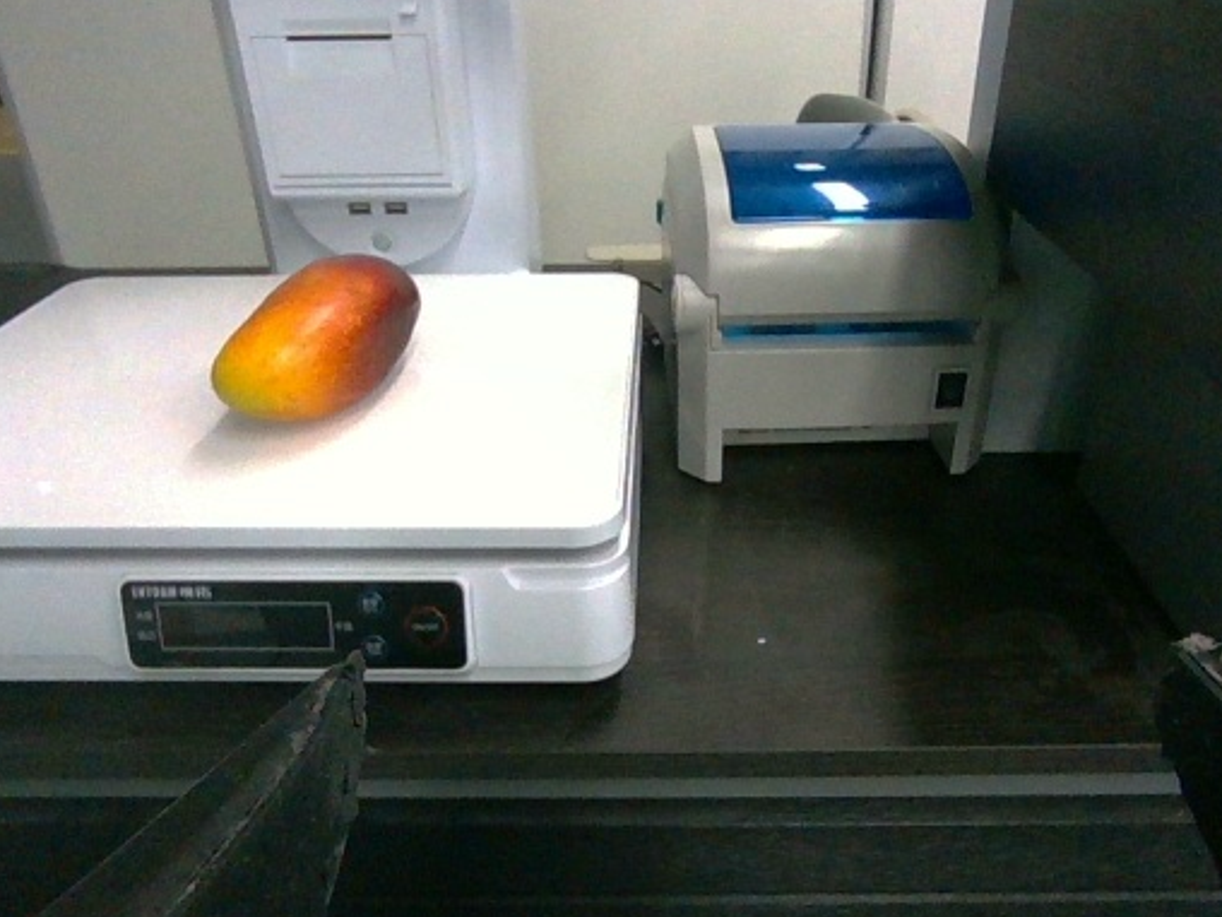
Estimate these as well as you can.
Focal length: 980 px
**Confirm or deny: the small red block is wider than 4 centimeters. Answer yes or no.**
Not in this picture

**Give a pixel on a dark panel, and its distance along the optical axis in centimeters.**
(1196, 234), 30 centimeters

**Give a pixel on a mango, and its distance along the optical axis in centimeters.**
(318, 338), 41 centimeters

